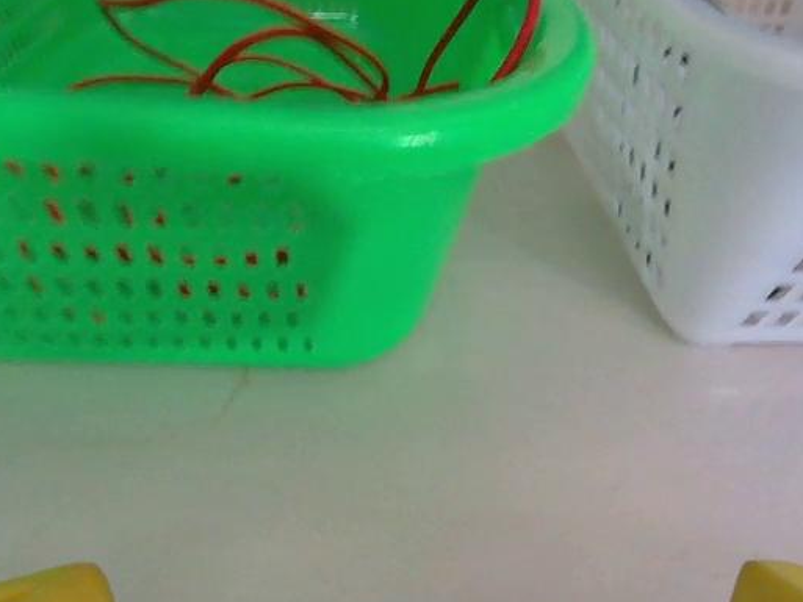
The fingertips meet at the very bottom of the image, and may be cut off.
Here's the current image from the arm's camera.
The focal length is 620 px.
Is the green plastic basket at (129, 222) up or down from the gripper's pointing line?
Up.

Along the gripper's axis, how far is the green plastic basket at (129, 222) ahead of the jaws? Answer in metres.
0.062 m.

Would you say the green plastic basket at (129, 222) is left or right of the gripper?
Left.

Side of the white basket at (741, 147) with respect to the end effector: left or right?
Right.

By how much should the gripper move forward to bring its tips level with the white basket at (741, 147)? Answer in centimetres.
8.2 cm.

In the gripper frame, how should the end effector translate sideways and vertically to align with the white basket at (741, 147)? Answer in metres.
0.076 m to the right and 0.056 m up.

